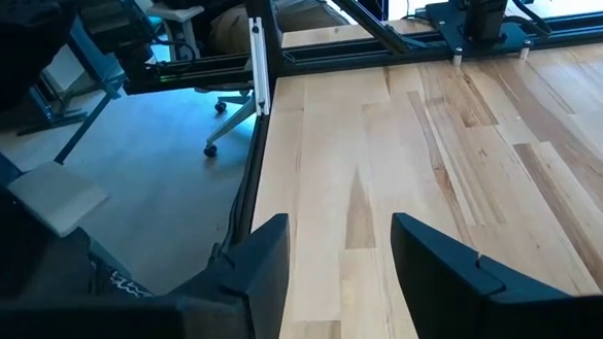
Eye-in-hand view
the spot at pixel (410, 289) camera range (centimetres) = 8.9
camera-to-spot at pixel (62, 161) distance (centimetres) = 194.2
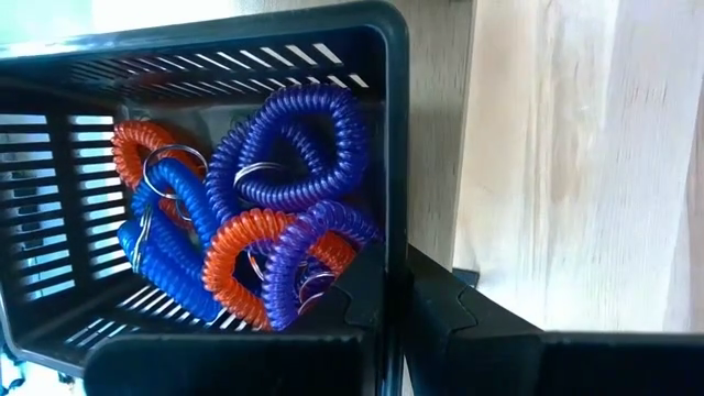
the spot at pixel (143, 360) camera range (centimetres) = 3.5
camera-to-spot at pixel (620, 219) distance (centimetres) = 22.3
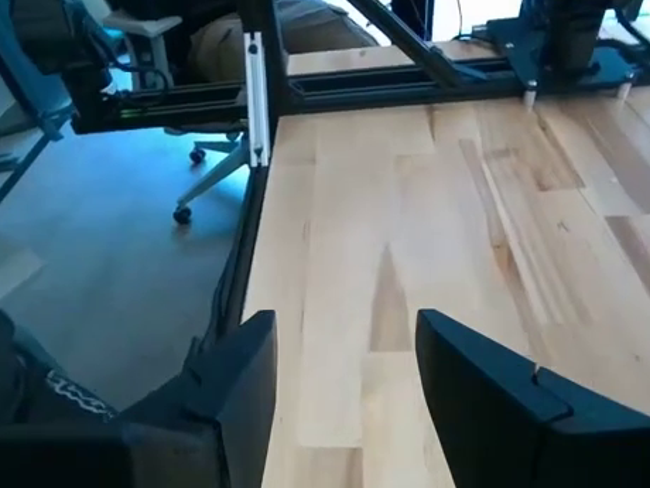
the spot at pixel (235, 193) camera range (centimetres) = 184.7
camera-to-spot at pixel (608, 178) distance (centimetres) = 44.9
